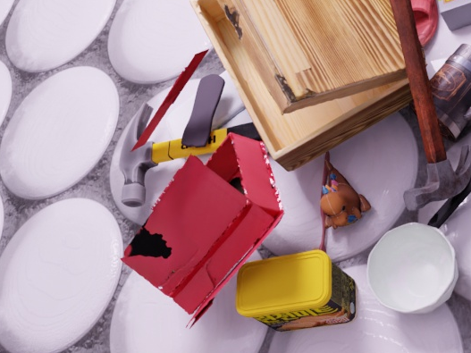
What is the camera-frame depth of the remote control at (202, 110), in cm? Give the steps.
Opposite edges: (216, 74), (193, 147)
Physical size across the line of sight ~ 11.7 cm
Apparent size = sqrt((216 - 193)**2 + (147 - 74)**2) = 77 px
Focal length ~ 820 px
Depth = focal length * physical size / apparent size = 820 * 11.7 / 77 = 124.6 cm
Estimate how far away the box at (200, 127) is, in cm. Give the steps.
Opposite edges: (161, 145), (253, 124)
Physical size across the line of sight ~ 15.0 cm
Apparent size = sqrt((253 - 161)**2 + (145 - 124)**2) = 94 px
Depth = focal length * physical size / apparent size = 820 * 15.0 / 94 = 130.9 cm
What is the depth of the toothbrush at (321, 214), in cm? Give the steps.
Opposite edges: (326, 152), (321, 250)
Physical size across the line of sight ~ 14.0 cm
Apparent size = sqrt((326 - 321)**2 + (250 - 152)**2) = 98 px
Depth = focal length * physical size / apparent size = 820 * 14.0 / 98 = 117.1 cm
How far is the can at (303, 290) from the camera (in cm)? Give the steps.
Opposite edges: (235, 299), (355, 284)
Physical size across the line of sight ~ 15.8 cm
Apparent size = sqrt((355 - 235)**2 + (299 - 284)**2) = 121 px
Depth = focal length * physical size / apparent size = 820 * 15.8 / 121 = 107.1 cm
